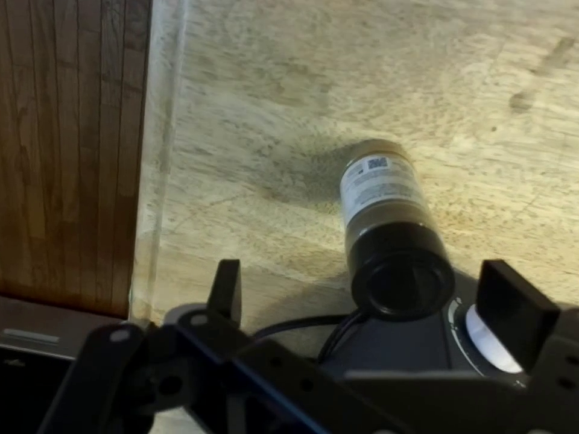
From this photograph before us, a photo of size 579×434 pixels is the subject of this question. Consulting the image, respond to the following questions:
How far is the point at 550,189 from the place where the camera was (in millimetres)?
270

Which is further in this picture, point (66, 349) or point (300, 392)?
point (66, 349)

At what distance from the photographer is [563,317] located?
4.59 inches

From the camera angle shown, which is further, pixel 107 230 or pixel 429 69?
pixel 107 230

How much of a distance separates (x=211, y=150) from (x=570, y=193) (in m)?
0.217

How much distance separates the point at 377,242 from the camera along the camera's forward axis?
186 mm

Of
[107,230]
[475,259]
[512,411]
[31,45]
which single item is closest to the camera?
[512,411]

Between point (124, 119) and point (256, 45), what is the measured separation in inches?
40.45

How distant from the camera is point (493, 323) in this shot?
0.151 m

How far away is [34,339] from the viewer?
1428mm

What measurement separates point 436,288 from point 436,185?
10.4 cm

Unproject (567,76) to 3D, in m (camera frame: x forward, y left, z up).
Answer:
(0.231, -0.143, 0.072)

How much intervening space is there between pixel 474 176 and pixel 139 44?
0.986 metres

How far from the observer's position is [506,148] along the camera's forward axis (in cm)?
25.5

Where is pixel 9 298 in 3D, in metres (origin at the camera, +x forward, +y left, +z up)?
(1.516, 0.976, -0.285)

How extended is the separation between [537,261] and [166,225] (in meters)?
0.251

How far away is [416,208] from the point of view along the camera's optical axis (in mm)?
201

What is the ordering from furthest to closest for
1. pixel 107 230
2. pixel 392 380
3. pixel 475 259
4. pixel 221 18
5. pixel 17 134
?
pixel 107 230
pixel 17 134
pixel 475 259
pixel 221 18
pixel 392 380

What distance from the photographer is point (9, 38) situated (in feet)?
3.459

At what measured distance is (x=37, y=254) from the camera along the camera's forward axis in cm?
144.1

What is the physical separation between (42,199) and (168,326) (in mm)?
1394

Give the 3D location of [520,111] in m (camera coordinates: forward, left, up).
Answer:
(0.243, -0.125, 0.057)

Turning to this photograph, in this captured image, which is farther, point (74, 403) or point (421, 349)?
point (421, 349)
